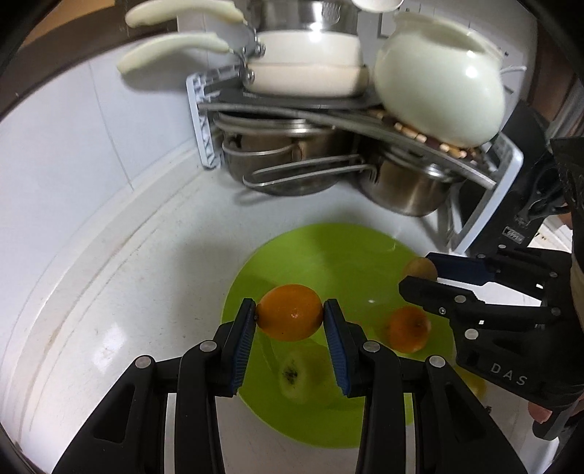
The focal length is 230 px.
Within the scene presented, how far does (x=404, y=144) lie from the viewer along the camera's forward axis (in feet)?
0.591

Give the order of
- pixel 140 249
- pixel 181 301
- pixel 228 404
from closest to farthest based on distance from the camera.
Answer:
pixel 228 404 < pixel 181 301 < pixel 140 249

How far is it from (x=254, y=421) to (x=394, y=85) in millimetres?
322

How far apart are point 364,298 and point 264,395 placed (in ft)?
0.430

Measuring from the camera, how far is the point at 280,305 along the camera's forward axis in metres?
0.111

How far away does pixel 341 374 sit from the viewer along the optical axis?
72 mm

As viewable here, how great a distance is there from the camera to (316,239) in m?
0.242

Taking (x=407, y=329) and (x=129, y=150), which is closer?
(x=407, y=329)

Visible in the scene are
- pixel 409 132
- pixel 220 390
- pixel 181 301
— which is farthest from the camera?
pixel 181 301

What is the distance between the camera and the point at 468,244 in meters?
0.209

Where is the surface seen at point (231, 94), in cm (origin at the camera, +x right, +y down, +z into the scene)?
(-7.7, -20.3, 24.0)

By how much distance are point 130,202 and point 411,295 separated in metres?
0.332

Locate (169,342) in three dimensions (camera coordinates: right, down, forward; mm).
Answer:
(-117, 93, 183)

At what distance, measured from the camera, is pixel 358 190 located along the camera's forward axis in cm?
32.6

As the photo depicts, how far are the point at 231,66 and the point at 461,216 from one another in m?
0.418

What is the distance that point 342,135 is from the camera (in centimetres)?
25.5

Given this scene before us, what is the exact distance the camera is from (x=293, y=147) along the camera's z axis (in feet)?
0.773

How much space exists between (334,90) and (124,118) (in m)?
0.259

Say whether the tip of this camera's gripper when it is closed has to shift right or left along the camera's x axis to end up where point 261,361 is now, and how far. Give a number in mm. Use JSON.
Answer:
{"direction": "left", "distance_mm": 23}

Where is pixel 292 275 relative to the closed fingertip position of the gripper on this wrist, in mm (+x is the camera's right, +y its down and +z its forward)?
(3, -6, 95)

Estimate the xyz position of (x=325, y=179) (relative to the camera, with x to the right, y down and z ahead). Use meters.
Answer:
(0.049, -0.094, 0.301)

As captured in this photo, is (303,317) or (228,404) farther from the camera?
(228,404)

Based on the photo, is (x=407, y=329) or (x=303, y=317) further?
(x=407, y=329)

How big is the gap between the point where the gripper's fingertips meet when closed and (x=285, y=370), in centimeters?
5.2

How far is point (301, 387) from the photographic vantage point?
4.94 inches

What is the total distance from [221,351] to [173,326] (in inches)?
6.09

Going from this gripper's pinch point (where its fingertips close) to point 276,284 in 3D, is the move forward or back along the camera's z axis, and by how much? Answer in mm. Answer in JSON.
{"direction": "forward", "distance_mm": 87}
